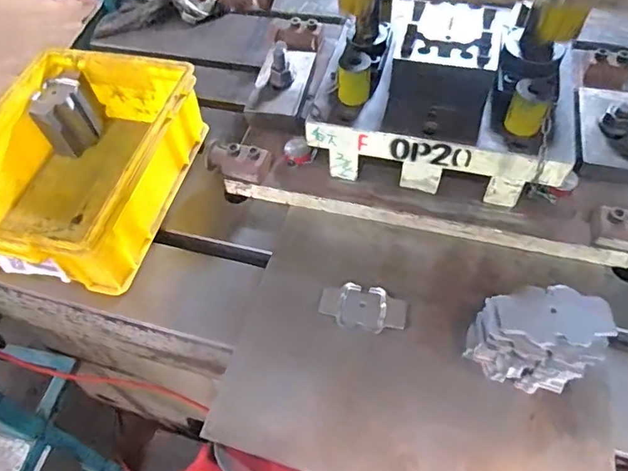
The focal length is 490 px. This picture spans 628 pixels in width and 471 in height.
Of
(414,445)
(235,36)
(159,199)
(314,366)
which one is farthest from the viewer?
(235,36)

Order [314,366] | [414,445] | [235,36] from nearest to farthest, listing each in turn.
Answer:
[414,445], [314,366], [235,36]

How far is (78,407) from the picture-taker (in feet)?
5.743

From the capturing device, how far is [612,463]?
531mm

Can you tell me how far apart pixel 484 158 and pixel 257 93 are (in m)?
0.355

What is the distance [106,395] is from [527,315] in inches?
55.81

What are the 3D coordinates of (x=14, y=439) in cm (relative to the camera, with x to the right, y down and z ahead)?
(-67.4, 45.8, 110.5)

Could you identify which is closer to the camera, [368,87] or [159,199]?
[368,87]

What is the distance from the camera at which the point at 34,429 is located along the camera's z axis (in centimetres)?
109.9

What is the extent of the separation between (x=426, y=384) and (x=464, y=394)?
1.66 inches

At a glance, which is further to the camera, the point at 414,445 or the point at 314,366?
the point at 314,366

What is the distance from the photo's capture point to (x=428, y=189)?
684 mm

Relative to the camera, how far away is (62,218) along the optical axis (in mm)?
759

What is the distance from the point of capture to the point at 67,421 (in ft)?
5.637

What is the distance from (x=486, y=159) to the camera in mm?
615

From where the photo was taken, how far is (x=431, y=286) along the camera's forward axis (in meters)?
0.643

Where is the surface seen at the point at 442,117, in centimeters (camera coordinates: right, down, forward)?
(16.6, -15.3, 64.1)

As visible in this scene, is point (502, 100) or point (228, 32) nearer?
point (502, 100)

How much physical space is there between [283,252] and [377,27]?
0.333 metres

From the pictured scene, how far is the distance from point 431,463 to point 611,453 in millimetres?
186

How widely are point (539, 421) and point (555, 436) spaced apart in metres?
0.020

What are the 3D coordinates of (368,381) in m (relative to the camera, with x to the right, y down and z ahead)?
(0.062, 0.168, 0.582)

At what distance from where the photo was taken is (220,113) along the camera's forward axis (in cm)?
83.7
